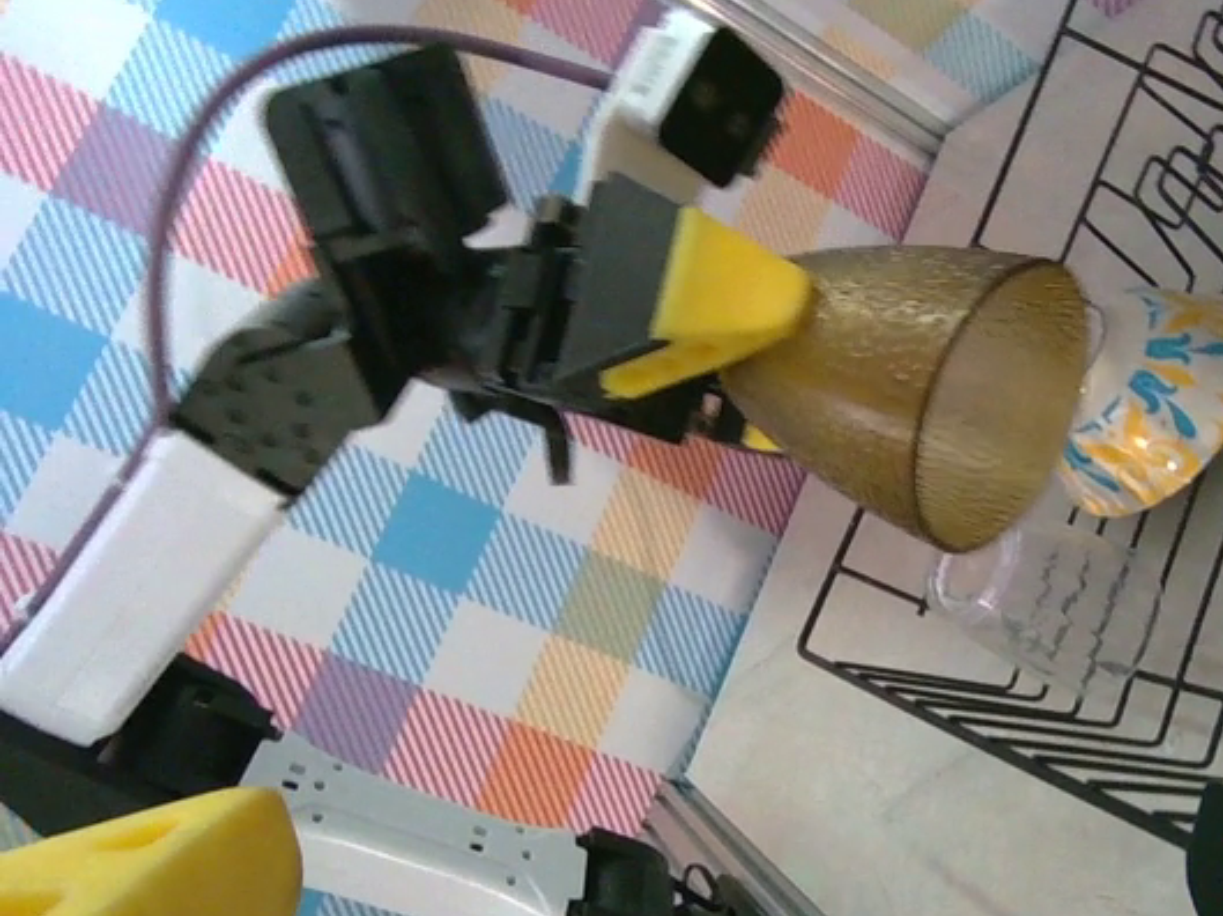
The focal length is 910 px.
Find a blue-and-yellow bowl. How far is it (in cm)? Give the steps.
Location: (1157, 405)
Endpoints: (1141, 513), (1182, 292)
Size in the image = √((1182 − 1141)² + (513 − 292)²) = 225 px
True size ≈ 10.2 cm
Distance from the camera = focal length × true size / size in the image = 910 × 10.2 / 225 = 41.3 cm
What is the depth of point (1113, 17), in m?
0.739
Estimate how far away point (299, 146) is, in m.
0.303
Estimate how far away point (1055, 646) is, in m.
0.395
